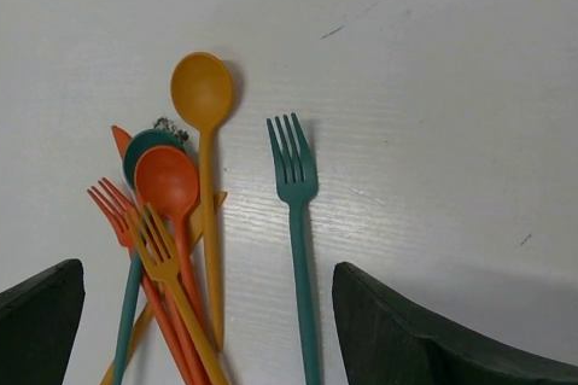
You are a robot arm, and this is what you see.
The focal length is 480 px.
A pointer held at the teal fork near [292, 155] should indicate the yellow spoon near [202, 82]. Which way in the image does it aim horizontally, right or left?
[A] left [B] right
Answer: [A]
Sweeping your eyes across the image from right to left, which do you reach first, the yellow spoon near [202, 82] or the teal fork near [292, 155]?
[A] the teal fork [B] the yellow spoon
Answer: [A]
